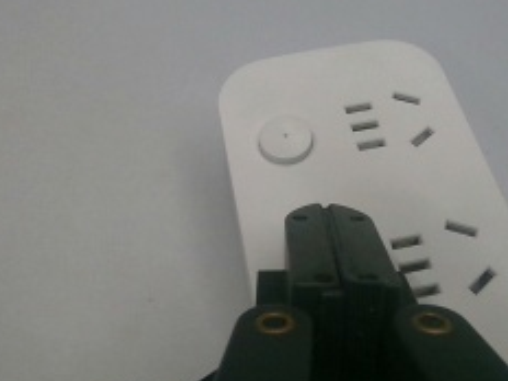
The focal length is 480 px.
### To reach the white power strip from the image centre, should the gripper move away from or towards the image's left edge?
away from

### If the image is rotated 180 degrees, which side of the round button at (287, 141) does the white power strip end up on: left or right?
left

